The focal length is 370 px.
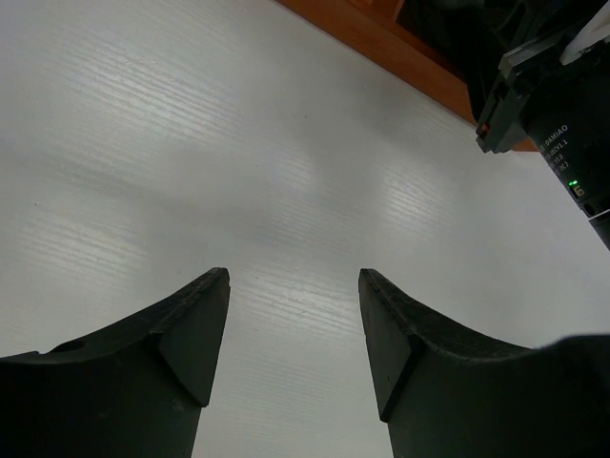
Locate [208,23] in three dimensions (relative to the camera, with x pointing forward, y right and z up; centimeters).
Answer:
(22.9, -6.2, 13.1)

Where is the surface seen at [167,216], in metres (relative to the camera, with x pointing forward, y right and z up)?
(0.248, -0.093, 0.012)

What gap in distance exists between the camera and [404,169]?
0.294 m

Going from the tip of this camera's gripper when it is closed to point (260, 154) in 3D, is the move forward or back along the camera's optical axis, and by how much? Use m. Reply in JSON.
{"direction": "forward", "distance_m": 0.108}

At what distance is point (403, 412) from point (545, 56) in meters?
0.140

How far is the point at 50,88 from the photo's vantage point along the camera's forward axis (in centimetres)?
21.2

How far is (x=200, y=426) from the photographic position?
110 mm

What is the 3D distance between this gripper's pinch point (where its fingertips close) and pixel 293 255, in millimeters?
132

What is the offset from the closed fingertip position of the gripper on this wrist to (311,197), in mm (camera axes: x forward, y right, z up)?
(126, 8, 43)

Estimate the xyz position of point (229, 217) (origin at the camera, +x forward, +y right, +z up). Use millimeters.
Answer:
(260, -55, 12)

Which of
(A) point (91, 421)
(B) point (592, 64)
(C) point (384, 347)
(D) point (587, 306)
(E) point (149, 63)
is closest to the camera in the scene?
(A) point (91, 421)

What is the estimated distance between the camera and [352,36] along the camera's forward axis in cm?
24.6

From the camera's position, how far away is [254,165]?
0.846 ft

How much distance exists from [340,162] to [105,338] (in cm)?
22.2

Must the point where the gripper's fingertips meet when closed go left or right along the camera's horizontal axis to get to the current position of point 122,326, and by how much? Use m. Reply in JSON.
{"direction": "left", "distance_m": 0.038}

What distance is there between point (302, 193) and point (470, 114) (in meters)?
0.145

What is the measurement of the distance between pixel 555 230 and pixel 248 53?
0.325m

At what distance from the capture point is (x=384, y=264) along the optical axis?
1.012ft

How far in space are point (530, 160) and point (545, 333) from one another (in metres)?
0.187

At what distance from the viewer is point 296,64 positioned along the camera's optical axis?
25.1 cm

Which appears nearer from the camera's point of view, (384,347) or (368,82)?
(384,347)

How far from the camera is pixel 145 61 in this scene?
22.3 cm

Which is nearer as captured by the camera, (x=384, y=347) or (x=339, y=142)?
(x=384, y=347)

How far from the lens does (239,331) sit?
28.2 cm

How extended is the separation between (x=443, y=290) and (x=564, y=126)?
0.657 feet

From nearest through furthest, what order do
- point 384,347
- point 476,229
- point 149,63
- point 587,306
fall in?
point 384,347 → point 149,63 → point 476,229 → point 587,306
